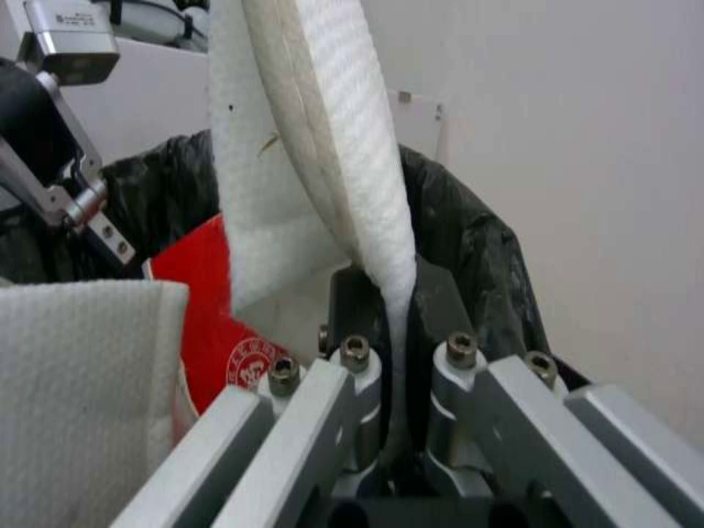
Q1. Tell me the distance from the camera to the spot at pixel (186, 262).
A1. 23.4 cm

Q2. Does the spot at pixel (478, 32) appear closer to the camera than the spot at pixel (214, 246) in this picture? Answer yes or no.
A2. no

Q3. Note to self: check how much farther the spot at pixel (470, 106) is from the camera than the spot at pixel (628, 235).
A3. 26.6 cm

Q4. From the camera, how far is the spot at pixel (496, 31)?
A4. 100.3 cm

